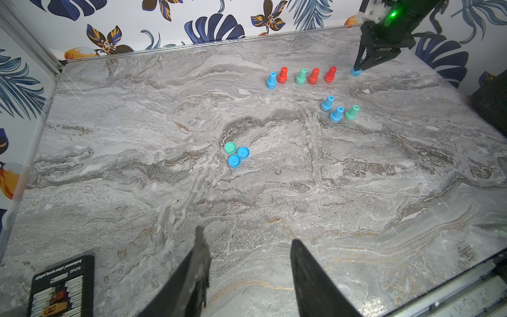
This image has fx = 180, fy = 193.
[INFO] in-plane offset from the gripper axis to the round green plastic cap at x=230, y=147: 42 millimetres to the left; 85 millimetres down
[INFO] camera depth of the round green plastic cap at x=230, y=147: 390 millimetres
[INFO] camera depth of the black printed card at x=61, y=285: 248 millimetres
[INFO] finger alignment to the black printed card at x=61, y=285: 262 millimetres to the left; 183 millimetres down
